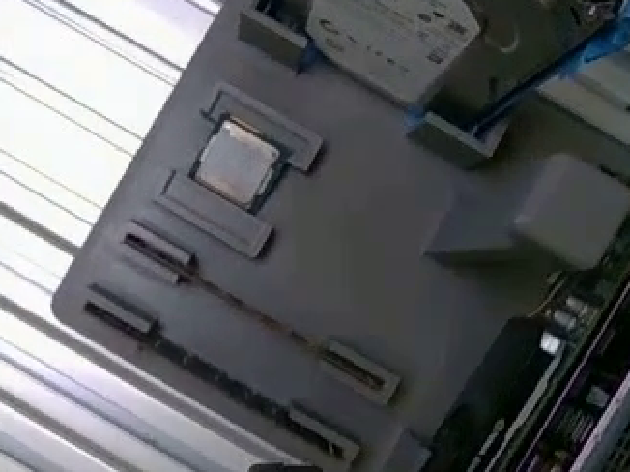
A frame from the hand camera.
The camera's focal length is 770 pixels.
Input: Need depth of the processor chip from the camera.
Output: The depth is 356 mm.
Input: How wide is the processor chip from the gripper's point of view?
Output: About 35 mm, judging by the image.
